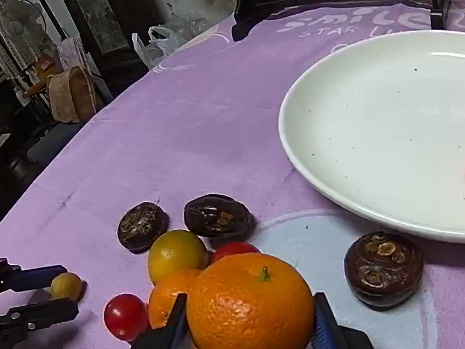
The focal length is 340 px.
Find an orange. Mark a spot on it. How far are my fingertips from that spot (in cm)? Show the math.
Where the fingertips would meet: at (257, 310), depth ≈ 12.9 cm
Orange: at (250, 303), depth ≈ 9.9 cm
Forward = object depth − fingertip depth = 9.9 − 12.9 = -3.0 cm
Right of the fingertips ≈ -0.2 cm
Down from the fingertips ≈ -1.1 cm
Straight-line distance = √(forward² + right² + down²) = √((-3.0)² + (-0.2)² + (-1.1)²) = 3.2 cm
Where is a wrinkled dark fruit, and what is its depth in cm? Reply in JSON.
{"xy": [381, 266], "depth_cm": 15.5}
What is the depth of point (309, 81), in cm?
27.8
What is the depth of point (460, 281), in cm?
15.1
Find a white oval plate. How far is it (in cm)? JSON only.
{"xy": [381, 125], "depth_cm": 24.5}
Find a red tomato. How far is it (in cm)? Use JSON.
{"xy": [126, 318], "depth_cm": 19.1}
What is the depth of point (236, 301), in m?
0.10
